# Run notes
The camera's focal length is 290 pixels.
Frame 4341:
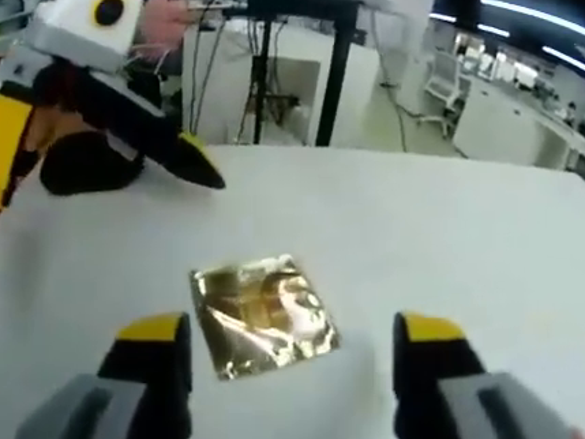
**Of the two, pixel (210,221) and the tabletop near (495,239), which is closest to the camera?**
Pixel (210,221).

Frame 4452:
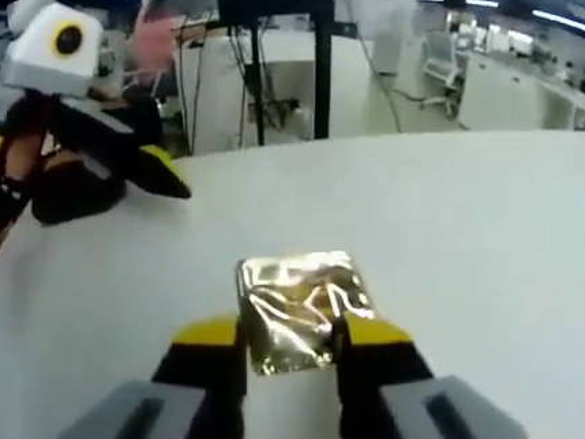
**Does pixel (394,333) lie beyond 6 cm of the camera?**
Yes.

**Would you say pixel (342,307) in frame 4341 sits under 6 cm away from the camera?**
No.

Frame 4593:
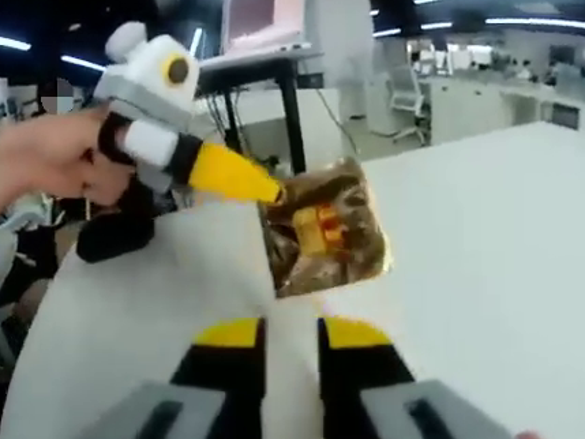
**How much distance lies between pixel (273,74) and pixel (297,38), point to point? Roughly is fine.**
18 cm or so.

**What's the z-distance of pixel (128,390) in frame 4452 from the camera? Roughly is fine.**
It's about 6 cm away.

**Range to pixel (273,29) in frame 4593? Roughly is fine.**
Roughly 45 cm.

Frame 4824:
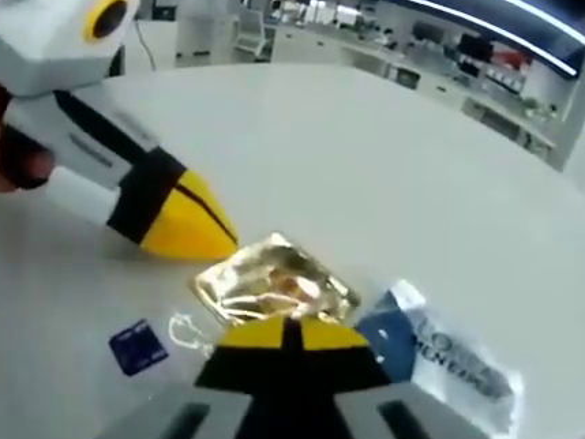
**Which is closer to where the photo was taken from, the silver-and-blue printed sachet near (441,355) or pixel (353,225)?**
Pretty sure it's the silver-and-blue printed sachet near (441,355).

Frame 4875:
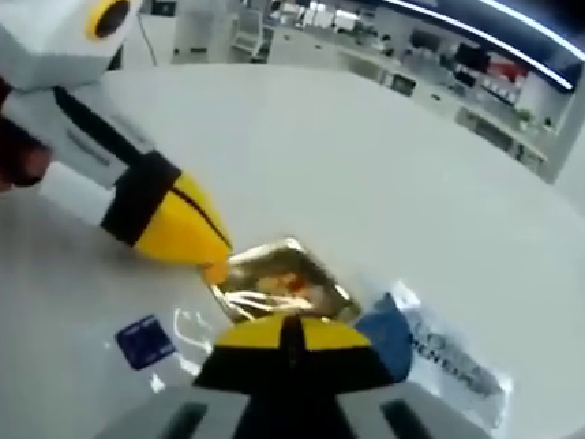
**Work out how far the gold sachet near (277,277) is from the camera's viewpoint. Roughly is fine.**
It's roughly 16 cm from the lens.

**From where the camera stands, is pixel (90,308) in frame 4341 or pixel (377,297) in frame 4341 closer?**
I'd say pixel (90,308) in frame 4341.

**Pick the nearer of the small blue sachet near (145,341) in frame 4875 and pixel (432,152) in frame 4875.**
It's the small blue sachet near (145,341) in frame 4875.

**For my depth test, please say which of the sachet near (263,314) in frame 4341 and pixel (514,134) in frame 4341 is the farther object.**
Pixel (514,134) in frame 4341, it's more distant.

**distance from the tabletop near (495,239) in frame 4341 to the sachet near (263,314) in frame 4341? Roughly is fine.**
Looks like 22 cm.

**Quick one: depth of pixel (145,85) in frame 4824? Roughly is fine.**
The depth is 37 cm.

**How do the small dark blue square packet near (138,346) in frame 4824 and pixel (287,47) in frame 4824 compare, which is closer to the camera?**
The small dark blue square packet near (138,346) in frame 4824, by the look of it.

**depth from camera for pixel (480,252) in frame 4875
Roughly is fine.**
The depth is 23 cm.

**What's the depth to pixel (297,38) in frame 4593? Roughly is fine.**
It's about 40 cm away.

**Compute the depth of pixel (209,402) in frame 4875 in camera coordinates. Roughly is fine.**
I'd say 6 cm.

